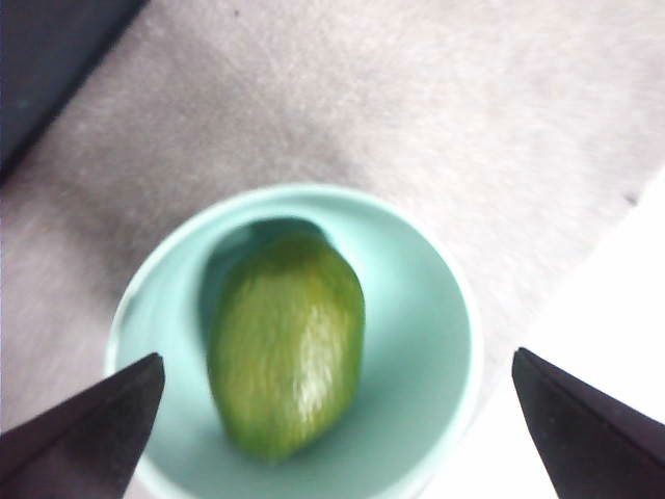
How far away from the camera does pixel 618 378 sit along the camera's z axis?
0.820 ft

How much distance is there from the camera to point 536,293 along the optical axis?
0.753ft

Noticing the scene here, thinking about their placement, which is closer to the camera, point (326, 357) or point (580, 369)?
point (326, 357)

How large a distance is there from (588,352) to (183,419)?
0.199 meters

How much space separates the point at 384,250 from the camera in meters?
0.188

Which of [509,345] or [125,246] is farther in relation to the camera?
[509,345]

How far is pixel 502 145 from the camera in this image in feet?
0.692

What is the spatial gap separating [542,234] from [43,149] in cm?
21.4

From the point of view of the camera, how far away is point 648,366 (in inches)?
10.01

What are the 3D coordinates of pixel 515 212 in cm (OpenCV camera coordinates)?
(8.1, -1.7, 21.9)

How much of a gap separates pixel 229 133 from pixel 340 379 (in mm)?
105

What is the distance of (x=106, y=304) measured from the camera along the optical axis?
192 millimetres

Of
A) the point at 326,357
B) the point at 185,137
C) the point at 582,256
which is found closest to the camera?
the point at 326,357

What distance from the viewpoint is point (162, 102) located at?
0.593 ft

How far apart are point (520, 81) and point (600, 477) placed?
6.64 inches

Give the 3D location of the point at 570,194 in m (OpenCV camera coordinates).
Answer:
(0.108, -0.026, 0.222)

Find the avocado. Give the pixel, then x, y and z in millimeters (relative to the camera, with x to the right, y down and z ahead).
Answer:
(286, 342), at (-18, 32, 160)

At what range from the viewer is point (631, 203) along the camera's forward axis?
0.230 meters
